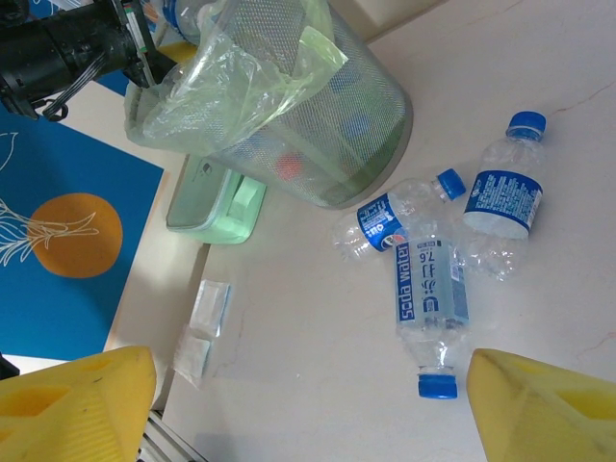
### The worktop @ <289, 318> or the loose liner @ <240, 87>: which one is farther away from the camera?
worktop

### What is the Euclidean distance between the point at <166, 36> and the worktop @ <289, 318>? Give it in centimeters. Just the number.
40.1

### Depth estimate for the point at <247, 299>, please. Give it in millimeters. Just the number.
646

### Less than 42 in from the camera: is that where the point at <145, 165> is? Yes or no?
Yes

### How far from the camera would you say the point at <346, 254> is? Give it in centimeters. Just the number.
44.6

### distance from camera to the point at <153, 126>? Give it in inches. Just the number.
13.9

